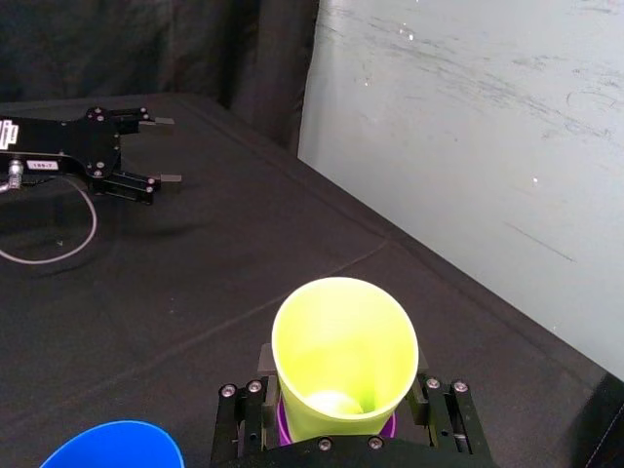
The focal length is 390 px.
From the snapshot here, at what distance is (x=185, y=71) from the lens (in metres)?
0.76

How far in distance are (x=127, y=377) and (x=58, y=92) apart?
60.1cm

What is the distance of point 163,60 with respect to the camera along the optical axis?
724mm

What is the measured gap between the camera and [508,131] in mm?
617

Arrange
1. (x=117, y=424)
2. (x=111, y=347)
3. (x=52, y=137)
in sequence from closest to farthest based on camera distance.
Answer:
(x=117, y=424)
(x=111, y=347)
(x=52, y=137)

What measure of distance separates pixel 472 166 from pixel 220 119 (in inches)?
18.38

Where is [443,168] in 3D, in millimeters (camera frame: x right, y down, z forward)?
(242, -137, 728)

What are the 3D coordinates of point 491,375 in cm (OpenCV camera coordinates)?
(15.6, 12.0, 33.8)

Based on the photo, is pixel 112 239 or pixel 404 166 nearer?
pixel 112 239

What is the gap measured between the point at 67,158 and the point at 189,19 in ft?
1.69

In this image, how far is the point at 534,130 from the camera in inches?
23.06

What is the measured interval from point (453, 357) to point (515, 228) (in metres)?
0.39

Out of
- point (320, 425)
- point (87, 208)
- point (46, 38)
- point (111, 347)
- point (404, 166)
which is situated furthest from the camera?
point (404, 166)

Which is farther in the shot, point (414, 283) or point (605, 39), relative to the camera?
point (605, 39)

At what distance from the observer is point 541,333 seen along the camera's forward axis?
38.9 cm

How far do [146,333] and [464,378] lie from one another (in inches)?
10.78

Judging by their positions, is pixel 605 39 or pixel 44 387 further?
pixel 605 39

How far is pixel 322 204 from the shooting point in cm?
52.8

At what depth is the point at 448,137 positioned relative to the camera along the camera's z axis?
70.4 centimetres

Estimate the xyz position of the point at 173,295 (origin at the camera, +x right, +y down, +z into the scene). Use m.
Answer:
(-0.133, 0.052, 0.356)

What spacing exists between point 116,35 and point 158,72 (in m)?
0.09

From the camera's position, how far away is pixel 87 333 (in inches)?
12.21

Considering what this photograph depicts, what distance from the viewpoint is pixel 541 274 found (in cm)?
63.6
